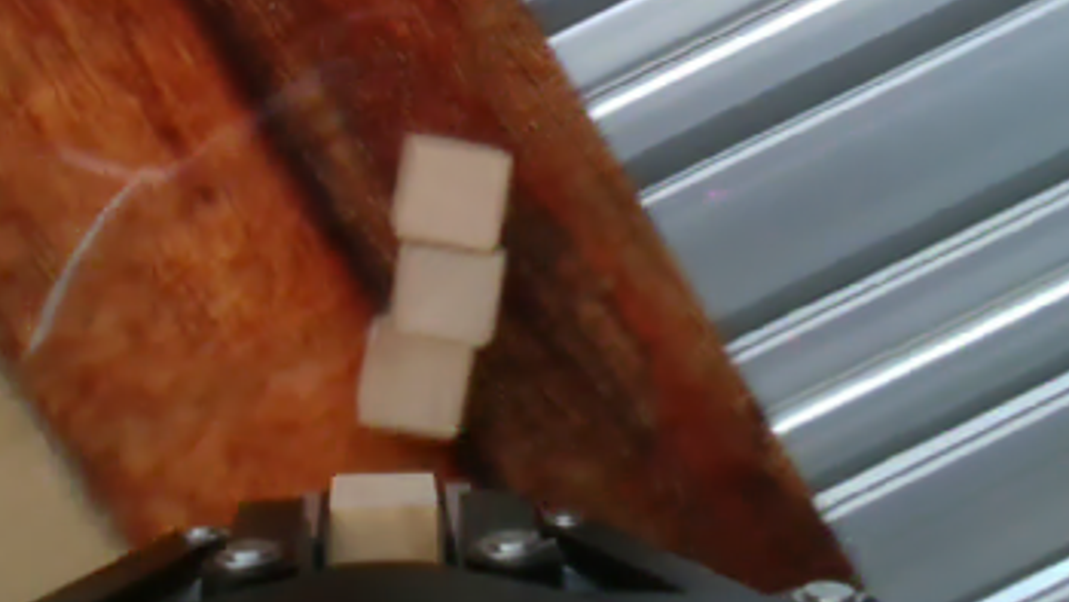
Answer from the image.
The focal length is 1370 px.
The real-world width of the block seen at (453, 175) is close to 21 millimetres.
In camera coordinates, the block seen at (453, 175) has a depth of 267 millimetres.
